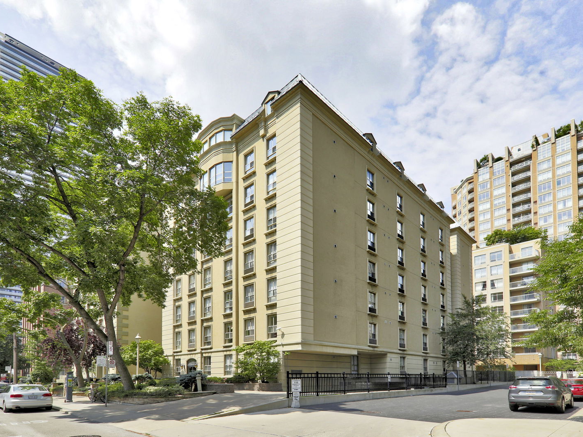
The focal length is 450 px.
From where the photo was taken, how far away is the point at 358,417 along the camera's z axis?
16.7m

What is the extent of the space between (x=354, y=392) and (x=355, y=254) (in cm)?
1209

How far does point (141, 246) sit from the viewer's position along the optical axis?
91.5ft

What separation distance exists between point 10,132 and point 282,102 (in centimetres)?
1773

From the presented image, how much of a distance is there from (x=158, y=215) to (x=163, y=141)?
4813mm

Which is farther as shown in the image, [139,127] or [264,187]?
[264,187]

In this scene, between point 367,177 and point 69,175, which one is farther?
point 367,177

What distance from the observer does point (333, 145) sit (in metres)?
34.6

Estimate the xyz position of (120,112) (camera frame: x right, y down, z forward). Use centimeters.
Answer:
(-956, -594, 2515)

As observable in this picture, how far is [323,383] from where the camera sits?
23194 millimetres

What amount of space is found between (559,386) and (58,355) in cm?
4358

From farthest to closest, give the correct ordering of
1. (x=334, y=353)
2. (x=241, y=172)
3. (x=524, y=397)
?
(x=241, y=172), (x=334, y=353), (x=524, y=397)

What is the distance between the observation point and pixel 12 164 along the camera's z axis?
21230 millimetres

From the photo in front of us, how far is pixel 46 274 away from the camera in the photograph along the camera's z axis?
2392 cm

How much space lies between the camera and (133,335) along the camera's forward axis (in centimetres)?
5069

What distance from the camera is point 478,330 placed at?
4493 cm

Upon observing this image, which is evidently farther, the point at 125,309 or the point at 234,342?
the point at 125,309

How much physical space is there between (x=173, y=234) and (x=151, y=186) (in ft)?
17.7

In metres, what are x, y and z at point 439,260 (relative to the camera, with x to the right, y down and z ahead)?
(17.20, 4.83, 51.46)

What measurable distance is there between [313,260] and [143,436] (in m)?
17.9

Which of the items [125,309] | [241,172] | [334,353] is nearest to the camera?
[334,353]

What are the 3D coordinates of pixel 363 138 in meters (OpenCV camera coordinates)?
(6.10, -6.77, 37.71)

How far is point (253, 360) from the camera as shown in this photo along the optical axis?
28.5 metres
